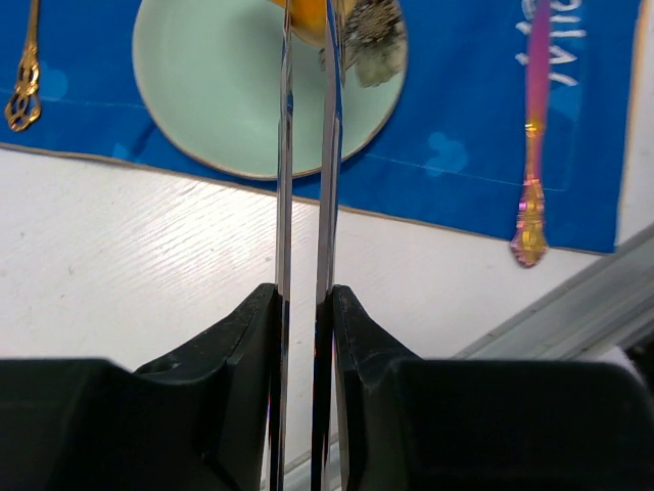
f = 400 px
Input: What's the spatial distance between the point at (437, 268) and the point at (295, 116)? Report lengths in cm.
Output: The point at (437, 268) and the point at (295, 116) sit about 15.6 cm from each other.
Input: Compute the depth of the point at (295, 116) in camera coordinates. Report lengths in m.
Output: From the viewpoint of this photo, the point at (295, 116) is 0.300 m away.
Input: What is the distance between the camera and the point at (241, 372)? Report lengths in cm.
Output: The depth of the point at (241, 372) is 8.2 cm.
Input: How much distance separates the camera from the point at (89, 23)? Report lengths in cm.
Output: In camera coordinates, the point at (89, 23) has a depth of 30.5 cm.
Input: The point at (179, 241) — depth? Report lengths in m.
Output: The point at (179, 241) lies at roughly 0.296 m from the camera.
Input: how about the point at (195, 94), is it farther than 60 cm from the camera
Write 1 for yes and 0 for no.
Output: 0
